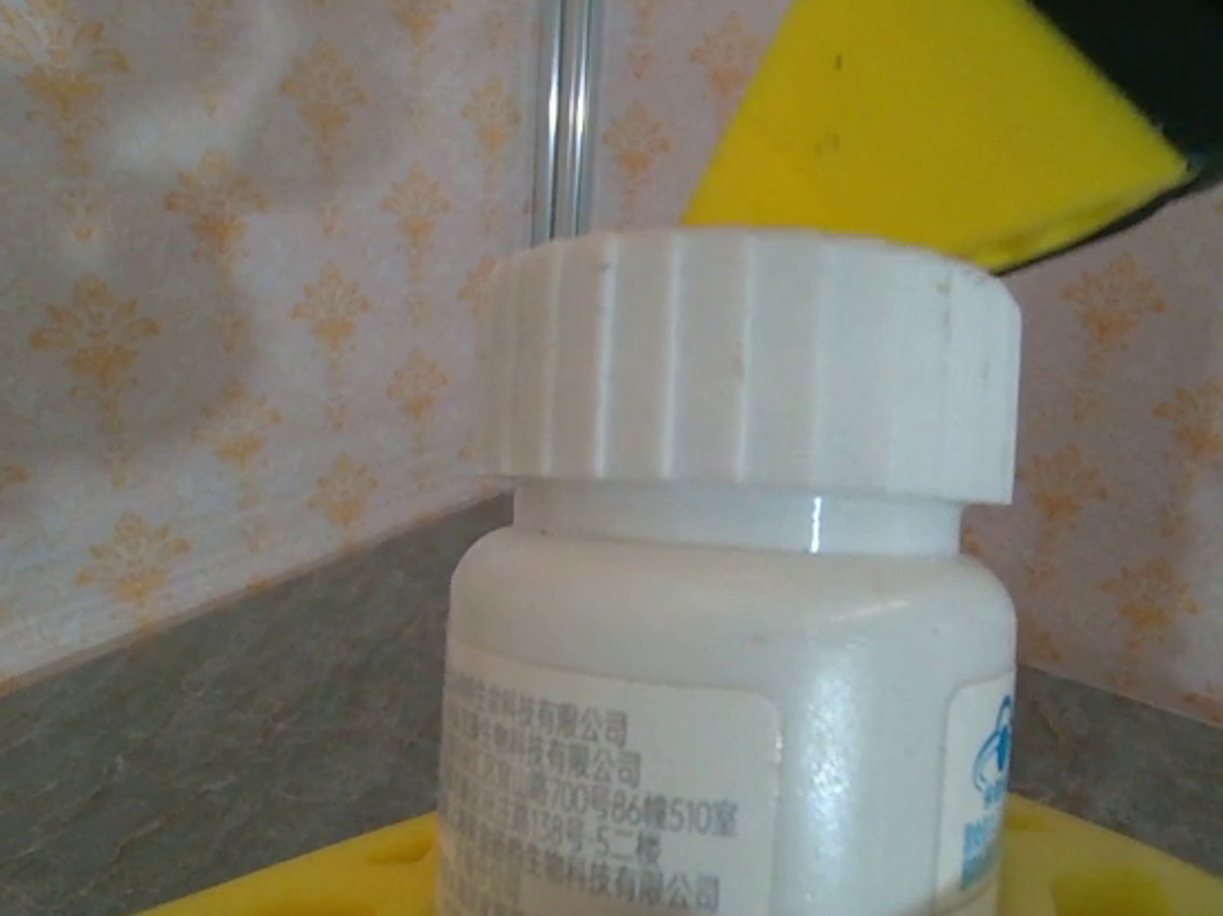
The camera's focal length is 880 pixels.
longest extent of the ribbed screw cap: 4.2cm
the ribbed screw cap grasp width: 1.7cm
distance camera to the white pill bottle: 5.5cm
